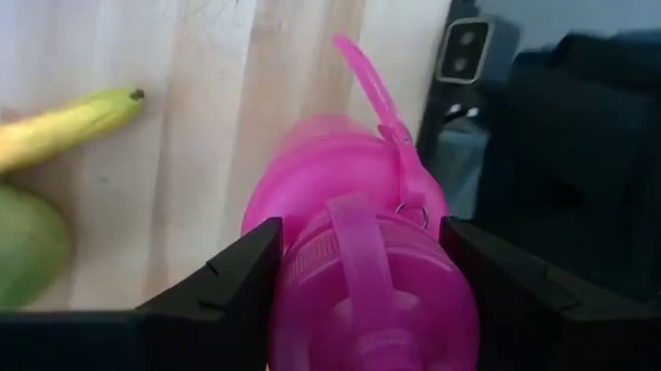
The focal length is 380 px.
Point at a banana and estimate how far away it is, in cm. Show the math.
Pixel: (45, 132)
Edge pixels: (44, 112), (56, 153)
Size in the image = √((56 - 44)² + (153 - 112)²) = 43 px
Real size ≈ 2.3 cm
Distance from the camera = focal length · real size / size in the image = 380 · 2.3 / 43 = 20.3 cm
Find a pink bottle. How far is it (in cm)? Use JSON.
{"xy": [353, 267], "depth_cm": 7.1}
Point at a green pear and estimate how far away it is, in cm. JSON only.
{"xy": [5, 245], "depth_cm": 18.6}
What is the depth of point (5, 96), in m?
0.22
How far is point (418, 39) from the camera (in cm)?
28.1
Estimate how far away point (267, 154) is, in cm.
27.0
